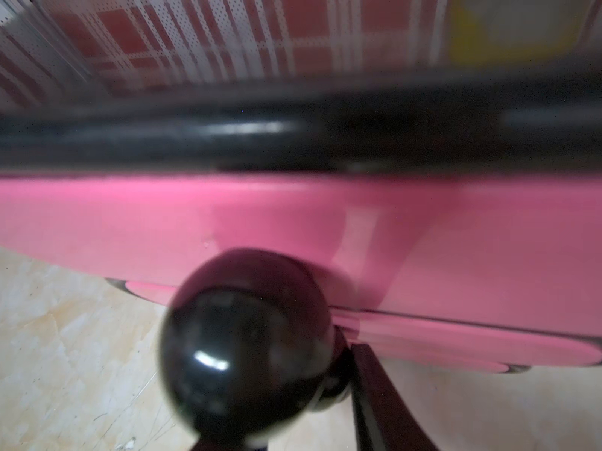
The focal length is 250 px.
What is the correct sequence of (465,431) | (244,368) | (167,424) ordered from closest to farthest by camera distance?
(244,368) < (465,431) < (167,424)

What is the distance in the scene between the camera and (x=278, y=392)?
0.144 ft

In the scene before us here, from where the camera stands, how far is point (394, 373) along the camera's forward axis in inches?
6.71

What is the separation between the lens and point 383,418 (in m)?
0.063

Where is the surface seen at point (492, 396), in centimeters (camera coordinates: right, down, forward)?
(11.8, 9.9, 15.4)

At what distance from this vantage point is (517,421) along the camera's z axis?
5.76 inches

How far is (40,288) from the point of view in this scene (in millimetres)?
280

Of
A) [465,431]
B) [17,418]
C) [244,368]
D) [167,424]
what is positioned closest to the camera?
[244,368]

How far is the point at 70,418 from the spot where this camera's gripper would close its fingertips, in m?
0.235

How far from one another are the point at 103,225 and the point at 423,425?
192mm

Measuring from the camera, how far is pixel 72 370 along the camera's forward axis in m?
0.226

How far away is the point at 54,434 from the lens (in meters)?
0.203

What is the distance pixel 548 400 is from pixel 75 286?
0.402m

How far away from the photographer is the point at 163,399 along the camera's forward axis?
19.8 centimetres

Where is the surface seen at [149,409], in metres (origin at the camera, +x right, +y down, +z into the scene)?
(-0.115, 0.130, 0.197)

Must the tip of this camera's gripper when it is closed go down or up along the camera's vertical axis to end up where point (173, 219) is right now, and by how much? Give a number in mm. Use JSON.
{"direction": "up", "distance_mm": 50}

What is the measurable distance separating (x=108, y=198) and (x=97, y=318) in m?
0.269

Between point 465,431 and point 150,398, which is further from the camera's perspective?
point 150,398

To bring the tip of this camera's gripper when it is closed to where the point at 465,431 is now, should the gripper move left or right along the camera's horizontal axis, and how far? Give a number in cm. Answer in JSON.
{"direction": "right", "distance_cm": 9.5}

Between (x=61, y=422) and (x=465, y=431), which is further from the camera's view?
(x=61, y=422)

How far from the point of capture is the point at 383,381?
7.7 centimetres

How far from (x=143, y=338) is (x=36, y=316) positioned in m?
0.134

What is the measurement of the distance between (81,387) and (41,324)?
89 millimetres

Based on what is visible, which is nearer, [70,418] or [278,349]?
[278,349]

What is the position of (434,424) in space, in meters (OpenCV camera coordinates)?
(0.082, 0.114, 0.154)

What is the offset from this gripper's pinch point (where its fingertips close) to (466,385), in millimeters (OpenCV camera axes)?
(102, 46, 63)

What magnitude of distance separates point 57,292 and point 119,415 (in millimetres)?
152
